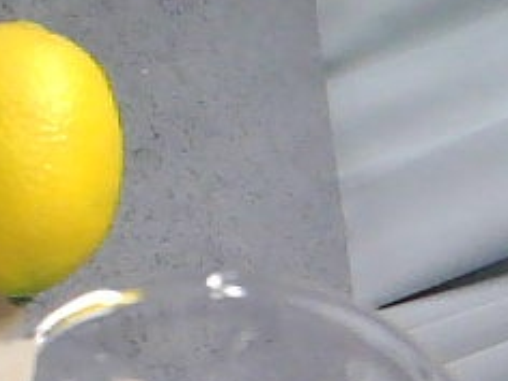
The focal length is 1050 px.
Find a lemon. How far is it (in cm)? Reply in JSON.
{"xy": [22, 121], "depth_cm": 31.0}
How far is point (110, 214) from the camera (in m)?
0.341
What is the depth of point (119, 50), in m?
0.523
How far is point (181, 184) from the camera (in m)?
0.538
